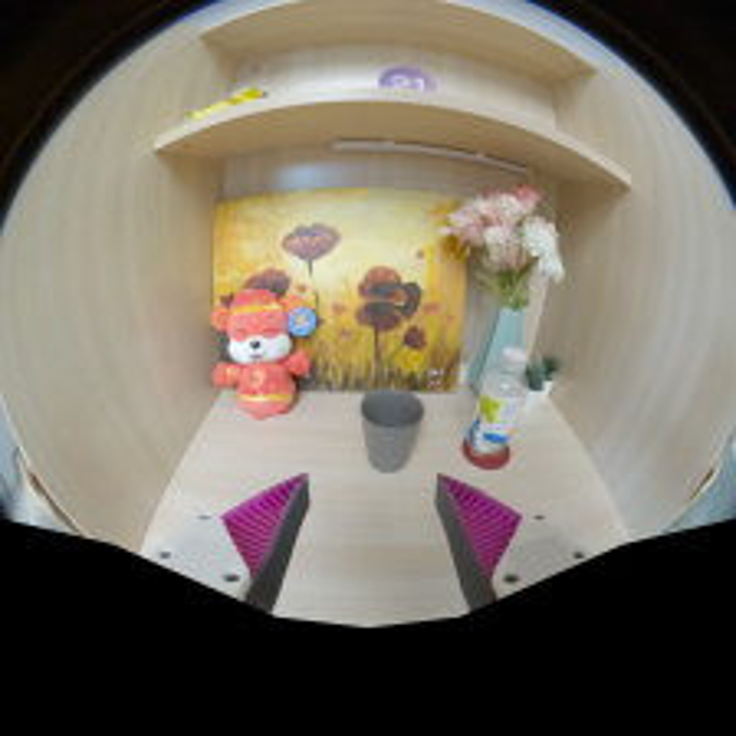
[request] If the tall bluish vase @ (504, 326) is towed to the right on screen, is it being pulled toward the grey cup @ (392, 418)? Answer in JSON.
[reply] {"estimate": "no"}
[request] Swiping on a touchscreen showing this image from the yellow flower poster @ (382, 280) straight over to the bottle @ (501, 389), would the swipe go right or left? Answer in JSON.
[reply] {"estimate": "right"}
[request] If the yellow flower poster @ (382, 280) were turned to face toward the bottle @ (501, 389), which way would it face in the image, right or left? Answer in JSON.
[reply] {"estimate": "right"}
[request] Sliding the tall bluish vase @ (504, 326) straight sideways out of the frame, which way is the shorter trip, left or right? Answer in JSON.
[reply] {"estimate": "right"}
